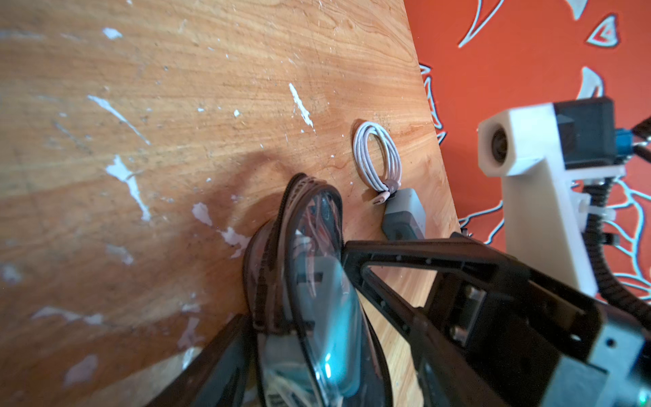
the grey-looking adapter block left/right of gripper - right
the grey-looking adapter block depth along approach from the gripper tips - 4 inches
